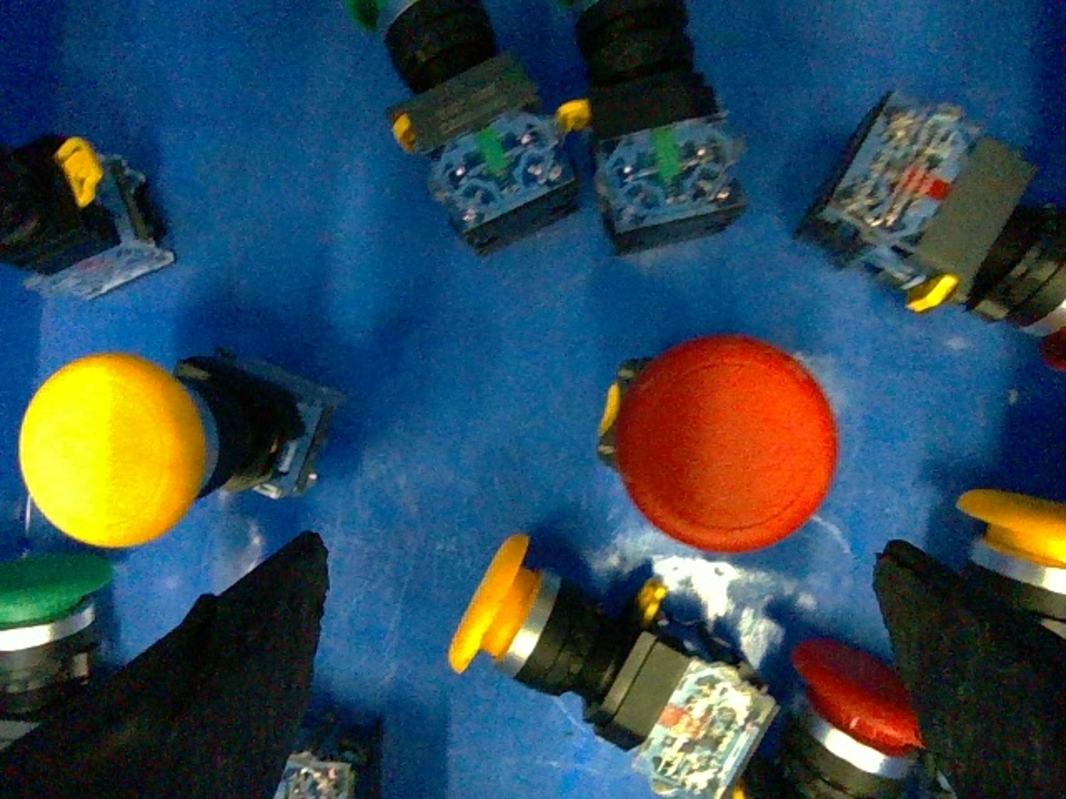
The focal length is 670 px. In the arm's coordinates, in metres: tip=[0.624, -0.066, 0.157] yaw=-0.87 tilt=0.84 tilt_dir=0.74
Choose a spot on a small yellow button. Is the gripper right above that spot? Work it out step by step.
Small yellow button: pixel (497, 606)
Going straight down, the gripper lands at: (572, 579)
Gap right in the image ≈ -0.019 m
Gap up in the image ≈ -0.007 m
Image right, in the arm's axes = (cos(yaw), sin(yaw)) = (cos(-0.87), sin(-0.87)) = (0.645, -0.764)
Image up, in the arm's axes = (-sin(yaw), cos(yaw)) = (0.764, 0.645)
Move = gap right × image right + gap up × image up = -0.019 × (0.645, -0.764) + (-0.007) × (0.764, 0.645) = (-0.018, 0.010) m
Goal = tip + move = (0.624, -0.066) + (-0.018, 0.010) = (0.606, -0.056) m
Distance to move = √((-0.018)² + 0.010²) = 0.021 m
Lined up (within 0.02 m)? 0.021 ≥ 0.02, so no
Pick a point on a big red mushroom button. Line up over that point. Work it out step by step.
Big red mushroom button: pixel (723, 443)
Going straight down, the gripper lands at: (572, 579)
Gap right in the image ≈ 0.024 m
Gap up in the image ≈ 0.019 m
Image right, in the arm's axes = (cos(yaw), sin(yaw)) = (cos(-0.87), sin(-0.87)) = (0.645, -0.764)
Image up, in the arm's axes = (-sin(yaw), cos(yaw)) = (0.764, 0.645)
Move = gap right × image right + gap up × image up = 0.024 × (0.645, -0.764) + 0.019 × (0.764, 0.645) = (0.030, -0.006) m
Goal = tip + move = (0.624, -0.066) + (0.030, -0.006) = (0.654, -0.072) m
Distance to move = √(0.030² + (-0.006)²) = 0.031 m
Lined up before the move (within 0.02 m)? 0.031 ≥ 0.02, so no
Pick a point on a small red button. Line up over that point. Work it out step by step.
Small red button: pixel (855, 691)
Going straight down, the gripper lands at: (572, 579)
Gap right in the image ≈ 0.067 m
Gap up in the image ≈ -0.025 m
Image right, in the arm's axes = (cos(yaw), sin(yaw)) = (cos(-0.87), sin(-0.87)) = (0.645, -0.764)
Image up, in the arm's axes = (-sin(yaw), cos(yaw)) = (0.764, 0.645)
Move = gap right × image right + gap up × image up = 0.067 × (0.645, -0.764) + (-0.025) × (0.764, 0.645) = (0.024, -0.067) m
Goal = tip + move = (0.624, -0.066) + (0.024, -0.067) = (0.648, -0.133) m
Distance to move = √(0.024² + (-0.067)²) = 0.071 m
Lined up before the move (within 0.02 m)? 0.071 ≥ 0.02, so no
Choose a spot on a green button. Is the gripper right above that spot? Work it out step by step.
Green button: pixel (40, 585)
Going straight down, the gripper lands at: (572, 579)
Gap right in the image ≈ -0.143 m
Gap up in the image ≈ -0.004 m
Image right, in the arm's axes = (cos(yaw), sin(yaw)) = (cos(-0.87), sin(-0.87)) = (0.645, -0.764)
Image up, in the arm's axes = (-sin(yaw), cos(yaw)) = (0.764, 0.645)
Move = gap right × image right + gap up × image up = -0.143 × (0.645, -0.764) + (-0.004) × (0.764, 0.645) = (-0.095, 0.107) m
Goal = tip + move = (0.624, -0.066) + (-0.095, 0.107) = (0.529, 0.041) m
Distance to move = √((-0.095)² + 0.107²) = 0.143 m
Lined up (within 0.02 m)? 0.143 ≥ 0.02, so no
